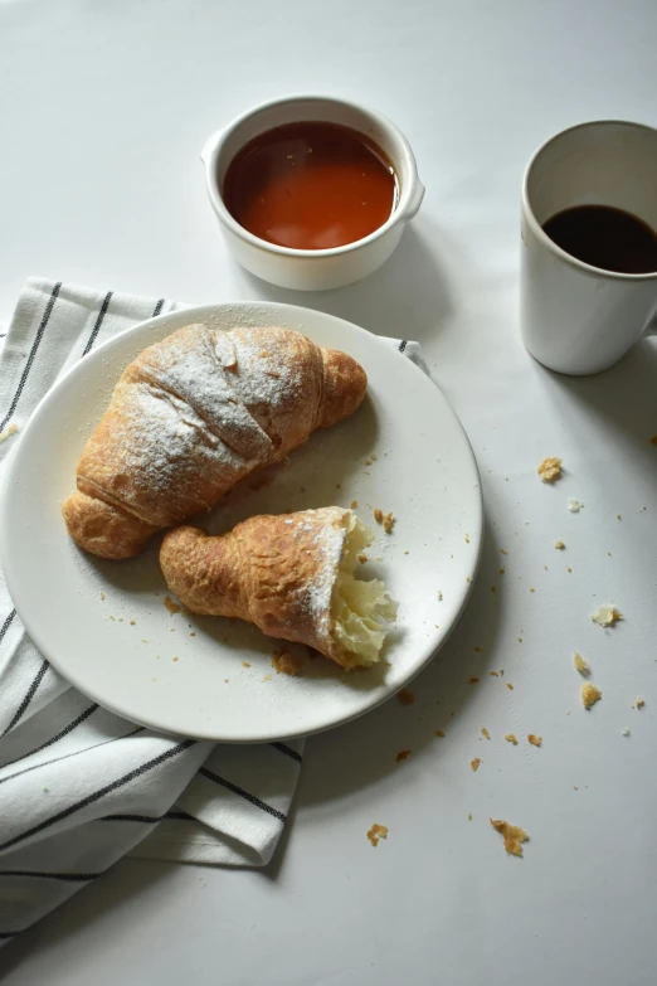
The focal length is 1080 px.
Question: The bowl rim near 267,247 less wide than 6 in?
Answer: yes

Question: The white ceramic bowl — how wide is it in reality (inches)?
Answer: around 3.9 in

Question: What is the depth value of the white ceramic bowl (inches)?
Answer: around 19.7 in

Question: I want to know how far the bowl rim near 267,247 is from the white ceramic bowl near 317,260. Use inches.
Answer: around 0.9 in

